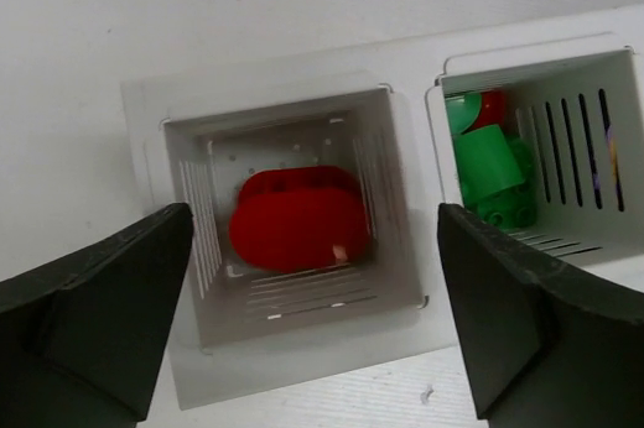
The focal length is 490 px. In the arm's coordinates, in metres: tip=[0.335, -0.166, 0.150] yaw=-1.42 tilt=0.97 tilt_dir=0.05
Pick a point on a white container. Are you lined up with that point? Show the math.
White container: pixel (269, 345)
Spot straight below the gripper: (294, 209)
Gap right in the image ≈ -0.013 m
Gap up in the image ≈ -0.043 m
Image right, in the arm's axes = (cos(yaw), sin(yaw)) = (cos(-1.42), sin(-1.42)) = (0.150, -0.989)
Image up, in the arm's axes = (-sin(yaw), cos(yaw)) = (0.989, 0.150)
Move = gap right · image right + gap up · image up = -0.013 · (0.150, -0.989) + (-0.043) · (0.989, 0.150) = (-0.044, 0.006) m
New position = tip + move = (0.335, -0.166) + (-0.044, 0.006) = (0.291, -0.160) m
Distance to move = √((-0.044)² + 0.006²) = 0.044 m
Lined up (within 0.02 m)? 0.044 ≥ 0.02, so no
